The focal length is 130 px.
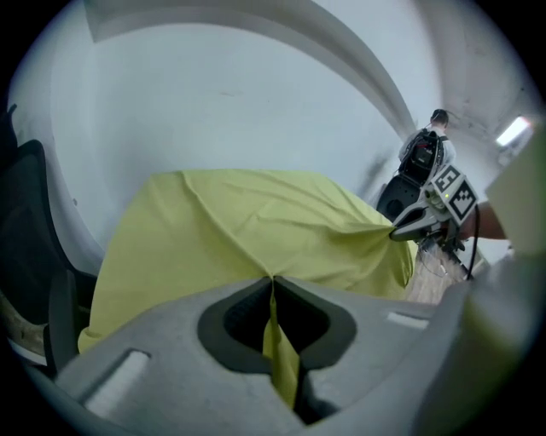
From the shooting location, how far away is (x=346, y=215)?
365 mm

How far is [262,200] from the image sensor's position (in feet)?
1.10

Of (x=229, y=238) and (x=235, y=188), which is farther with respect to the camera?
(x=235, y=188)

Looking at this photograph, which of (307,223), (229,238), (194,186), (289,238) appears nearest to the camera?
(229,238)

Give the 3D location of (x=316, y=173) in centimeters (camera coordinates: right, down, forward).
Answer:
(23.4, -23.6, 66.4)

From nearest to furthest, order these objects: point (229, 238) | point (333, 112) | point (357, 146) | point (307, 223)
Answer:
point (229, 238)
point (307, 223)
point (333, 112)
point (357, 146)

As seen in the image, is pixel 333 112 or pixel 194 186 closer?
pixel 194 186

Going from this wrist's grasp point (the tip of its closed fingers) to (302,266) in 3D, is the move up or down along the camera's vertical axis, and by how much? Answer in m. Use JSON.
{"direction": "down", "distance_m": 0.029}

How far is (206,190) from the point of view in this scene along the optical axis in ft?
1.06

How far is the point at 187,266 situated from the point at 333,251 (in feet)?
0.84

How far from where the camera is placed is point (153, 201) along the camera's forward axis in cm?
24.2

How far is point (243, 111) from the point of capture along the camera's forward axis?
428mm

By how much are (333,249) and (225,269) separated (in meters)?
0.21

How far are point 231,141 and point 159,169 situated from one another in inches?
12.89

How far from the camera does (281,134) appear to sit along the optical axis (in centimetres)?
54.8

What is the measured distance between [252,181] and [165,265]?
1.117 feet

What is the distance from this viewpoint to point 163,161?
0.41 meters

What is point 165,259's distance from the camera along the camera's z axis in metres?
0.15

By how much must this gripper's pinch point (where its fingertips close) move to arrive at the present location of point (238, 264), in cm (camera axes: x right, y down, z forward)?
(-5.9, 1.8, 7.2)

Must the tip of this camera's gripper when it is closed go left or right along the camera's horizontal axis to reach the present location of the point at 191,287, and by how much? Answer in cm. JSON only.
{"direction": "left", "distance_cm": 11.2}

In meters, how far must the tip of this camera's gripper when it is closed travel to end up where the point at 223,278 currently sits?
0.09

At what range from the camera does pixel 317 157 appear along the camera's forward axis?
0.70 m

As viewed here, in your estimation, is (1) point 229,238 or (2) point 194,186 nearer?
(1) point 229,238

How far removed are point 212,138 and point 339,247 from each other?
578mm

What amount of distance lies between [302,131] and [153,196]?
0.67 m

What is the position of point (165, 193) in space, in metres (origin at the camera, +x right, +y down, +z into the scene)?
(-0.280, -0.059, 0.275)

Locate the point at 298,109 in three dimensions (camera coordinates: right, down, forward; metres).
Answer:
(0.118, -0.505, 0.498)
